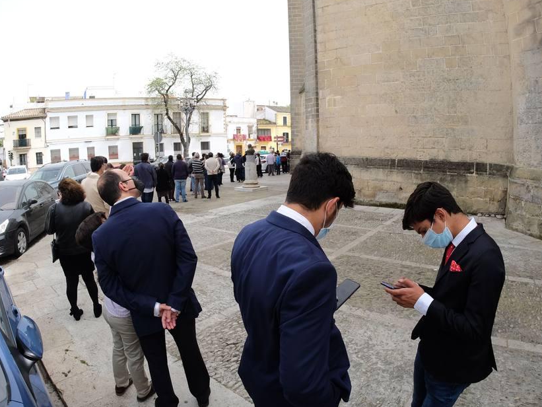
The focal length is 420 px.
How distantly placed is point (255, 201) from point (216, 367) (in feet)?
31.5

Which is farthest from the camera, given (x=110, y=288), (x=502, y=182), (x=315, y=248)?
(x=502, y=182)

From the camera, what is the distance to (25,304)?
5444 millimetres

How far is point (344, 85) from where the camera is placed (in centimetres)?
1145

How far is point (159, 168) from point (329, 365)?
39.0 feet

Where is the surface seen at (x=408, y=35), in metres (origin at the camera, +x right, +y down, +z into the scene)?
(3.31, -4.06, 10.15)

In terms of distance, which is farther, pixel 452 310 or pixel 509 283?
pixel 509 283

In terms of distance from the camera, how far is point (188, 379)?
3.10 m

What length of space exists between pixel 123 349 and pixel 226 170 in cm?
2542

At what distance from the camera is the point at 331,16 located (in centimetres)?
1155

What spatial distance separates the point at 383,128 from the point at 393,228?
332 centimetres

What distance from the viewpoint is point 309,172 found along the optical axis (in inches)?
71.1

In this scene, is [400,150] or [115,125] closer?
[400,150]

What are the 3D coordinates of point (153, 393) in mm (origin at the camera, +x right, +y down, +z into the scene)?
(-944, 1521, 3354)

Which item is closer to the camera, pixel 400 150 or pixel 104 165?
pixel 104 165

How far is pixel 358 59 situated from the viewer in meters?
11.1

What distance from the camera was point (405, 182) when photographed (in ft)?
34.8

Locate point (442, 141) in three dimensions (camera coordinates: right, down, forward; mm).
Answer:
(4054, -1460, 9953)

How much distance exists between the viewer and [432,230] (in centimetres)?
221

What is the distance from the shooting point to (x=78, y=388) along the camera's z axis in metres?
3.48

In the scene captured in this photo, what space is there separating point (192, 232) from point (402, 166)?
5.48 metres

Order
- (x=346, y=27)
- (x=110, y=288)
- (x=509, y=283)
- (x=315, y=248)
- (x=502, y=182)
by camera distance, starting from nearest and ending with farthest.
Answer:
(x=315, y=248) → (x=110, y=288) → (x=509, y=283) → (x=502, y=182) → (x=346, y=27)

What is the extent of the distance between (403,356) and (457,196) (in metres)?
7.05
